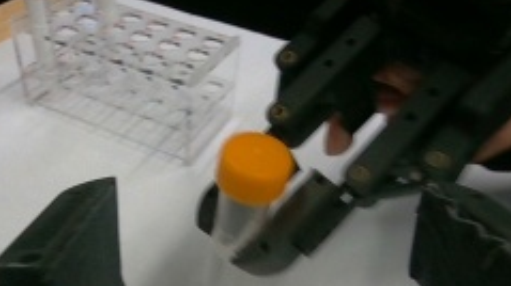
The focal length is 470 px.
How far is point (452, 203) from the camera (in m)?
0.086
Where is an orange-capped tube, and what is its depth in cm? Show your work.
Location: (253, 171)
Edges: (216, 179), (267, 205)
Size in the image = √((267 - 216)² + (205 - 179)²) = 57 px
Actual size ≈ 1.7 cm
Distance from the camera = focal length · actual size / size in the image = 470 · 1.7 / 57 = 14.0 cm
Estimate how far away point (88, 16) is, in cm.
36.1
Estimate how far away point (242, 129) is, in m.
0.390
